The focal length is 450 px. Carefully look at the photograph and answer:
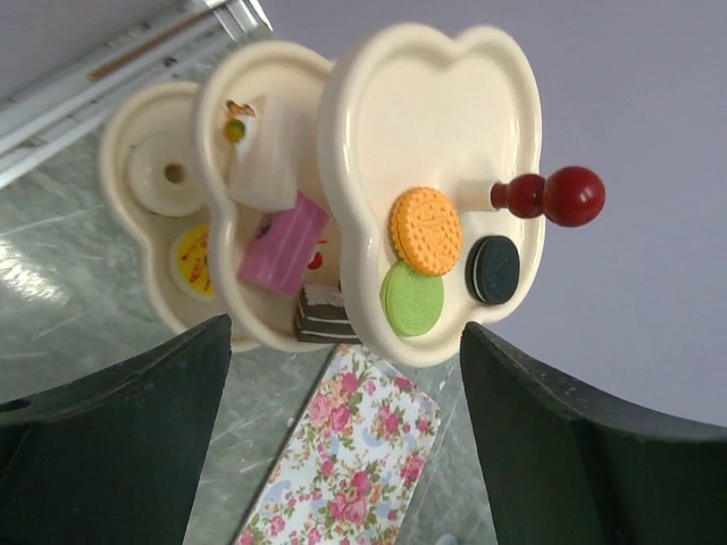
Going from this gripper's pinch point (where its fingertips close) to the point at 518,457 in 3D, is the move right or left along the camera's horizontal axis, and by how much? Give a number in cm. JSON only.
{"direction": "right", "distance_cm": 3.9}

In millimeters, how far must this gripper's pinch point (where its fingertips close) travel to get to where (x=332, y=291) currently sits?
167

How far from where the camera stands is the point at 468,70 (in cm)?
25.3

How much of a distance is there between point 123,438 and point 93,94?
1.258 feet

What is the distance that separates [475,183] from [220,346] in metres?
0.170

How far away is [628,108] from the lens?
0.348 metres

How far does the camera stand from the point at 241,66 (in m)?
0.275

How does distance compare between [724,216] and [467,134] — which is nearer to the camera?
[467,134]

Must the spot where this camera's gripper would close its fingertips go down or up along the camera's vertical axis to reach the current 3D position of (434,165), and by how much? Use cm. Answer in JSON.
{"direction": "up", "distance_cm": 7.8}

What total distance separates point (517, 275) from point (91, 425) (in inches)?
10.69

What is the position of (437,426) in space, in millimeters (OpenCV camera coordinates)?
(106, 211, 620)

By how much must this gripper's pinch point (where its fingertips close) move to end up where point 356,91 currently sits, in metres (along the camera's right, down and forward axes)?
(0.003, -0.098, 0.043)

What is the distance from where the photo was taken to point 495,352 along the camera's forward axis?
11.1cm

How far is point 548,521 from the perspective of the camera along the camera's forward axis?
79mm

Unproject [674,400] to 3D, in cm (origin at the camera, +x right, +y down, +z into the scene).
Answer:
(39.0, 15.6, 55.0)

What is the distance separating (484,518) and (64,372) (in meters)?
0.639

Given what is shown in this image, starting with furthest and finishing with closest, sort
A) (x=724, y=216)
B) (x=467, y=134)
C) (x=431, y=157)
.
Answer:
1. (x=724, y=216)
2. (x=467, y=134)
3. (x=431, y=157)

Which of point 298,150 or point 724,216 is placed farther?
point 724,216

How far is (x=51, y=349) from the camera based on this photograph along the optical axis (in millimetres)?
333

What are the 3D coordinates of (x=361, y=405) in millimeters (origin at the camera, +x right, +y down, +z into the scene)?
(0, 156, 532)

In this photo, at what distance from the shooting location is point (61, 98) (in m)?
0.356

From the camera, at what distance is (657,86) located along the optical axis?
328mm

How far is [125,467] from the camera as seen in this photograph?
0.278 ft

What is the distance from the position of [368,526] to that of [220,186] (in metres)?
0.455

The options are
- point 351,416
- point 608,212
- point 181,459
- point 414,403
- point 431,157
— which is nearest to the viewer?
point 181,459

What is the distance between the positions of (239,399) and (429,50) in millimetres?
350
